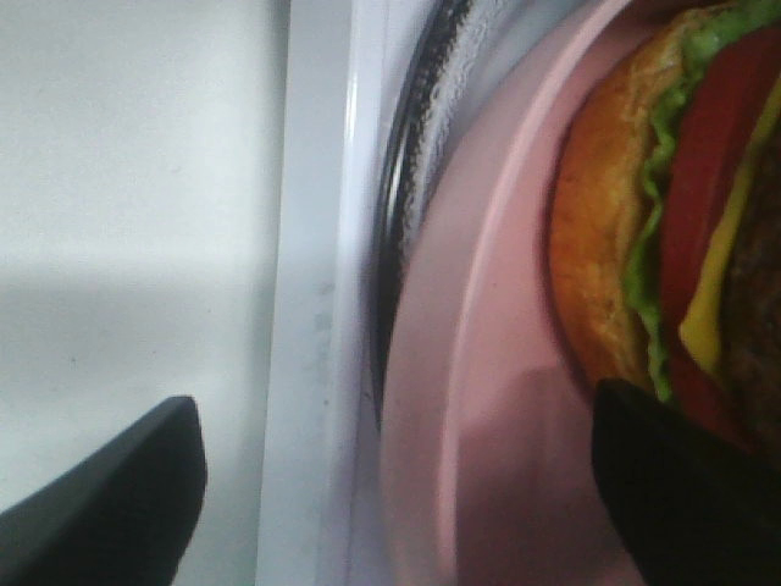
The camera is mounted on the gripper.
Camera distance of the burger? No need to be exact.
The burger sits about 5 inches away.
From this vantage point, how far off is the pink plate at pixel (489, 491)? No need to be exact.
Maybe 5 inches.
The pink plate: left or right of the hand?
The answer is right.
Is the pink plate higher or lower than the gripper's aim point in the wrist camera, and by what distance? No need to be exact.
You need 1 inch down.
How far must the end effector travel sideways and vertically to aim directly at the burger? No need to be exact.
2 inches to the right and 1 inch up, then it's aligned.
